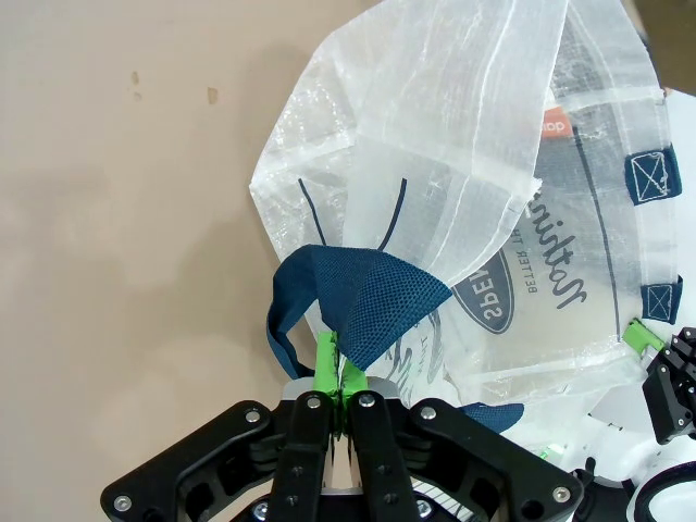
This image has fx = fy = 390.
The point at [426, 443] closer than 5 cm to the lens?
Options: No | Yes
No
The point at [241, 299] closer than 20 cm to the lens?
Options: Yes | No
No
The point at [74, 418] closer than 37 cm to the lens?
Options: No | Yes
Yes
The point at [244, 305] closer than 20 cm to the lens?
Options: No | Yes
No
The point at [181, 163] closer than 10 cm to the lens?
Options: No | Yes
No
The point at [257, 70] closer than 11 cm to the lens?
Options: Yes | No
No
